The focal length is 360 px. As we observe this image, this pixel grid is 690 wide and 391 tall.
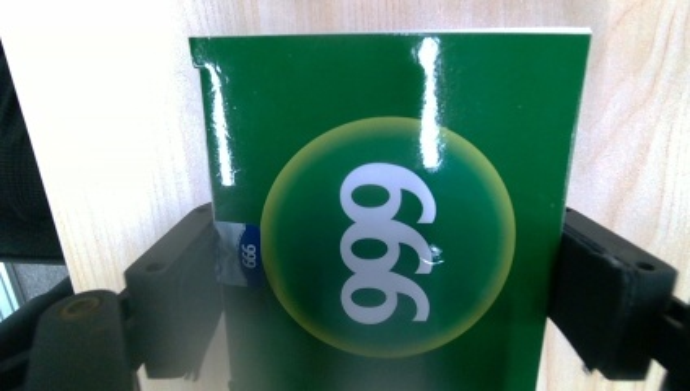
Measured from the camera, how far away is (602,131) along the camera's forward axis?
0.450 feet

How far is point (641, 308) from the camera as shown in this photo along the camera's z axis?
0.063 meters

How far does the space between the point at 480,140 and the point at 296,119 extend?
0.037 m

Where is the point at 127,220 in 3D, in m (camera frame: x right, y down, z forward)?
(-0.100, 0.012, 0.162)

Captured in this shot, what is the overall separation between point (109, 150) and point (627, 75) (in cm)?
21.2

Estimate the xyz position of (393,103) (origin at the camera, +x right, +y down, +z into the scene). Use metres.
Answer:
(0.009, -0.018, 0.069)

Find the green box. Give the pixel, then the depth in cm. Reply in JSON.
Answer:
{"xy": [391, 220], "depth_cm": 7.5}

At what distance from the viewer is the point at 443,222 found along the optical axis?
2.92 inches

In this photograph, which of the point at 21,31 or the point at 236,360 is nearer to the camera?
the point at 236,360

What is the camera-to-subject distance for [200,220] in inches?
3.26

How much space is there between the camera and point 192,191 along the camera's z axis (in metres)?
0.156

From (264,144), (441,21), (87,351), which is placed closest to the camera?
(87,351)

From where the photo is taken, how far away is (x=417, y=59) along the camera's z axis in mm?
66

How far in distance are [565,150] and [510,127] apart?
13mm

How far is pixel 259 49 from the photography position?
6.8 centimetres

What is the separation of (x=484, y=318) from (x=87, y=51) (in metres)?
0.174

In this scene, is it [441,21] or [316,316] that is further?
[441,21]

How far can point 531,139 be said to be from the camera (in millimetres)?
70
